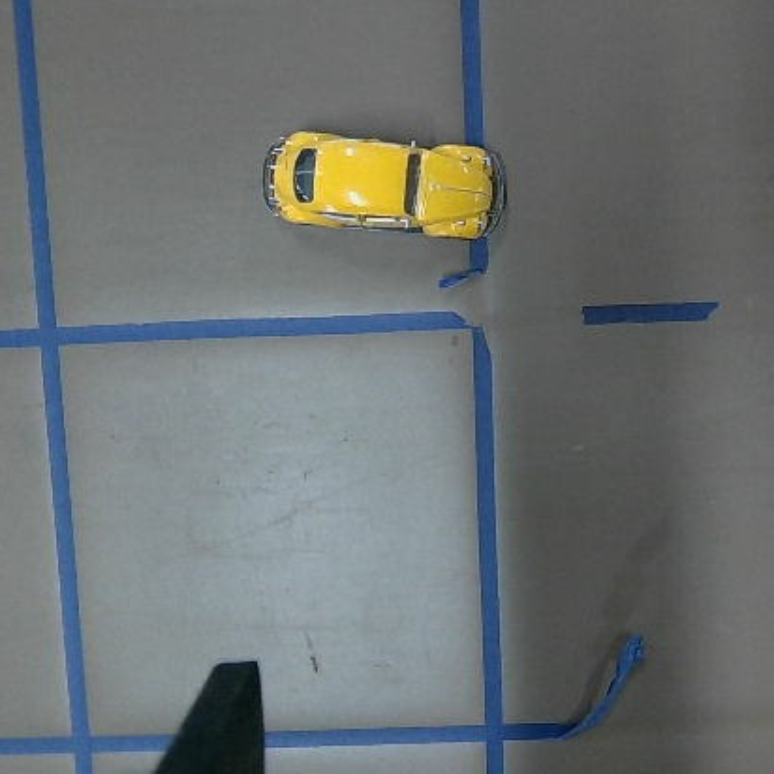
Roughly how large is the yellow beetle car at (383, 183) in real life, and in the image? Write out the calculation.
Physical size ≈ 12.9 cm
Edges: (263, 173), (504, 195)
Size in pixels = √((504 − 263)² + (195 − 173)²) = 242 px
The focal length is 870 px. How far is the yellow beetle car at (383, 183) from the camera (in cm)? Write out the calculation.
Distance from the camera = focal length × physical size / size in pixels = 870 × 12.9 / 242 = 46.4 cm
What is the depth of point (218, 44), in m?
0.473
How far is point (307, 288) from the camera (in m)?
0.485
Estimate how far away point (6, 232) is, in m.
0.483
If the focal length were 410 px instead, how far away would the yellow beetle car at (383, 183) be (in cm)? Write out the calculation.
Distance from the camera = focal length × physical size / size in pixels = 410 × 12.9 / 242 = 21.9 cm
